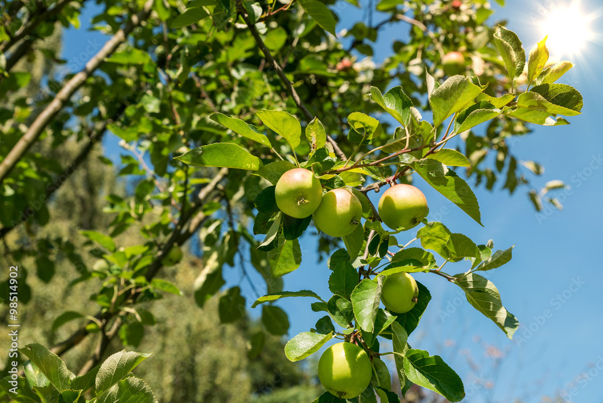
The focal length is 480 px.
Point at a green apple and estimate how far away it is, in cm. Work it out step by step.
Pixel: (345, 370)
Endpoints: (334, 344), (354, 397)
Size in the image = √((354 − 334)² + (397 − 344)²) = 57 px
Physical size ≈ 5.5 cm
Depth = focal length × physical size ÷ size in the image = 480 × 5.5 ÷ 57 = 46.3 cm
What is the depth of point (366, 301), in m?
0.460
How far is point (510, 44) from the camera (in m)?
0.506
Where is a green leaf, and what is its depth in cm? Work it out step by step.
Pixel: (221, 157)
Endpoints: (175, 157), (261, 161)
Size in the image = √((261 − 175)² + (161 − 157)²) = 86 px
Physical size ≈ 9.2 cm
Depth = focal length × physical size ÷ size in the image = 480 × 9.2 ÷ 86 = 51.3 cm
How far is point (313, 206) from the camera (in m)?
0.508
